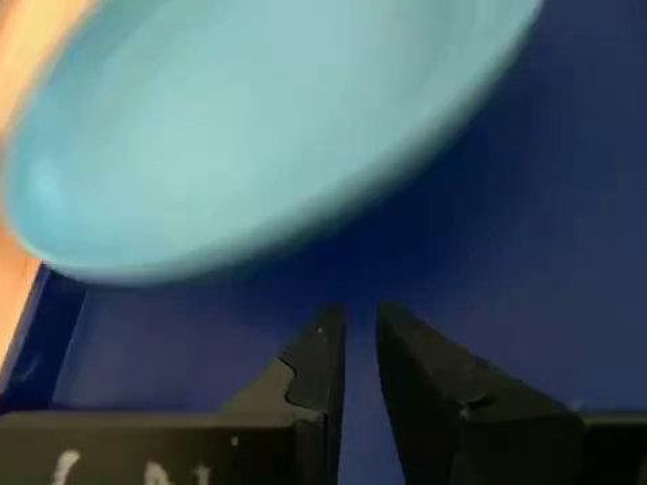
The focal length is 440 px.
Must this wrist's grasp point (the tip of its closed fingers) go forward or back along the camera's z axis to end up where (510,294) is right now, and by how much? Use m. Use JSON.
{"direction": "forward", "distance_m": 0.092}

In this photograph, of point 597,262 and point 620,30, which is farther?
point 620,30

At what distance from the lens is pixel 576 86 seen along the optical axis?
0.232 metres

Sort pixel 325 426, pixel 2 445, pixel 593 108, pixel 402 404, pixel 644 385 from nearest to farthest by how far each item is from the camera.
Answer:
pixel 2 445 < pixel 325 426 < pixel 402 404 < pixel 644 385 < pixel 593 108

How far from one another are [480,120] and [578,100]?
0.050 meters

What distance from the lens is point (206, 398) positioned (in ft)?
0.719

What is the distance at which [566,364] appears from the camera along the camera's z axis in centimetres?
18.5

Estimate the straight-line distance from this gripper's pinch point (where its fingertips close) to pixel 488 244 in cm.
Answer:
12.6

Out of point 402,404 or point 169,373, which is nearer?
point 402,404

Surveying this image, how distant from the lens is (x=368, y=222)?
9.11 inches

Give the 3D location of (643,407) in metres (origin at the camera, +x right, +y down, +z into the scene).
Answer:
(0.128, 0.066, 0.174)

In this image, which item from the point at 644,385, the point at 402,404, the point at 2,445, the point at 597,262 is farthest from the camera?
the point at 597,262

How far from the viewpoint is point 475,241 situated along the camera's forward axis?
21.4 cm

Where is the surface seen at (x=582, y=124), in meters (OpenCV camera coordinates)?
(0.133, -0.060, 0.224)

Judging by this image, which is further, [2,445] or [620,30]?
[620,30]

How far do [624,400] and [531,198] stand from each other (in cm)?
9.7

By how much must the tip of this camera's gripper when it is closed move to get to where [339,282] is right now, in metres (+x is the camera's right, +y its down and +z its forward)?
(-0.001, 0.000, 0.114)

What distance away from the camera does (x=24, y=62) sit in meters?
0.358

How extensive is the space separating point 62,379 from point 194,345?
83 mm

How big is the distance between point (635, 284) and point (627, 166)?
0.196ft

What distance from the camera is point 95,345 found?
246mm

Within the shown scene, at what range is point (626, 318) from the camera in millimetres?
187

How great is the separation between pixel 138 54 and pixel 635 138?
0.265m

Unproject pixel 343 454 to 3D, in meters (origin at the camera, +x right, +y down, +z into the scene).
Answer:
(0.009, 0.095, 0.195)

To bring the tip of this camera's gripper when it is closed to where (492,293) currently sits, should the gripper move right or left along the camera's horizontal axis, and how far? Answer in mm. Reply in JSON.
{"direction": "right", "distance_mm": 69}

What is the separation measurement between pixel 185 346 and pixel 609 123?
0.814 ft

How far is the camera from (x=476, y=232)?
215 millimetres
